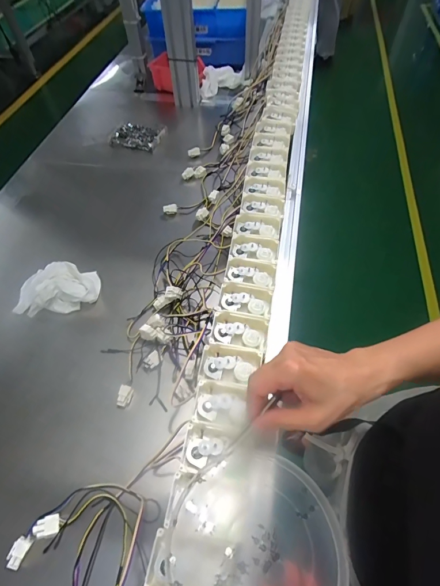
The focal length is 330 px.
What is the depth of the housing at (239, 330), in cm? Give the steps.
Edges: (212, 325), (267, 334)
Real size ≈ 7.8 cm
Size in the image = sqrt((267 - 212)^2 + (334 - 325)^2) = 56 px
Distance from the camera = focal length * real size / size in the image = 330 * 7.8 / 56 = 46.0 cm
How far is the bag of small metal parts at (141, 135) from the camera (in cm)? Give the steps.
Edges: (111, 134), (160, 140)
Real size ≈ 15.4 cm
Size in the image = sqrt((160 - 111)^2 + (140 - 134)^2) = 49 px
Distance from the camera = focal length * real size / size in the image = 330 * 15.4 / 49 = 103.7 cm
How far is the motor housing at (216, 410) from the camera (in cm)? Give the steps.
Edges: (222, 382), (222, 431)
Real size ≈ 6.1 cm
Size in the image = 431 - 382 = 49 px
Distance from the camera = focal length * real size / size in the image = 330 * 6.1 / 49 = 41.1 cm
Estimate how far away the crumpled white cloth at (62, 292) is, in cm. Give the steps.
Edges: (19, 291), (101, 284)
Real size ≈ 16.9 cm
Size in the image = sqrt((101 - 19)^2 + (291 - 284)^2) = 82 px
Distance from the camera = focal length * real size / size in the image = 330 * 16.9 / 82 = 68.0 cm
